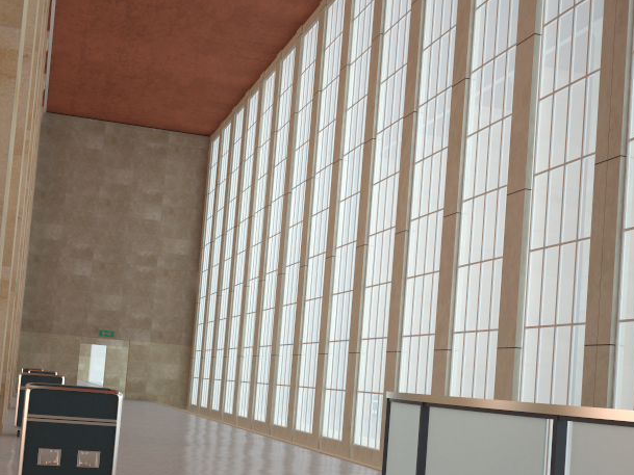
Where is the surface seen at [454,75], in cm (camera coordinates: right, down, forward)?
(361, -425, 2496)

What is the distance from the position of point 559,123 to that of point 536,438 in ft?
44.0

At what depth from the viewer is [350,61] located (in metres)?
34.1

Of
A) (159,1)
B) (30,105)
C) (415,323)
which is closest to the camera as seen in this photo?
(30,105)

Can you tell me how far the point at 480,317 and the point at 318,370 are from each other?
1189 cm

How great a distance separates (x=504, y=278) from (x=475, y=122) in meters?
4.76

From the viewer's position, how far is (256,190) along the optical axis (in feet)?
151

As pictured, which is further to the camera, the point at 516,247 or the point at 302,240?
the point at 302,240

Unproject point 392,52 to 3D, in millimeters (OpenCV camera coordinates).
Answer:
(2400, -5852, 30093)

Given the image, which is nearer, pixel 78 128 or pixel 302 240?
pixel 302 240

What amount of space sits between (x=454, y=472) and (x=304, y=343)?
87.7 ft

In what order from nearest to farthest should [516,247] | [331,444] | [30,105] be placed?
[516,247], [30,105], [331,444]

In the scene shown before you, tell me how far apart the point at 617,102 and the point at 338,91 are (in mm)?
17781

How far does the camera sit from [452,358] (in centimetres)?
2310

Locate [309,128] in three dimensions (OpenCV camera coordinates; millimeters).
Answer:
(-314, -4444, 38367)

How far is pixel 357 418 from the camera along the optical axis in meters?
28.9

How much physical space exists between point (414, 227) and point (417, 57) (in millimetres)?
5053

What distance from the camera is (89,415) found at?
9.98 metres

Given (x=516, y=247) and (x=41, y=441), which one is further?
(x=516, y=247)

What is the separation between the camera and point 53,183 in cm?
5693

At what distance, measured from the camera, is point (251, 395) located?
4183 centimetres

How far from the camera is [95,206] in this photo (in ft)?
189

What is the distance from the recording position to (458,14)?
25242 mm
